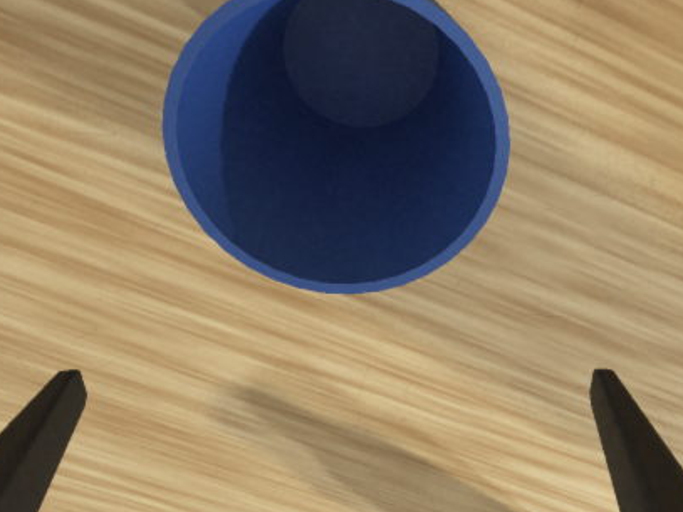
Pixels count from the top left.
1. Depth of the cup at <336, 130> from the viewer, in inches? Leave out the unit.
9.2
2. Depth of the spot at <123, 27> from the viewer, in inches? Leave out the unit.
9.2
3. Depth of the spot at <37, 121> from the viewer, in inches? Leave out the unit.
9.9
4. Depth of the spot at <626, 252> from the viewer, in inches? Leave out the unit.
10.1
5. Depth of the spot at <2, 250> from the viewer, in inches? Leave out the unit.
11.1
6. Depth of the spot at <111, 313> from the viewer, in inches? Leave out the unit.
11.5
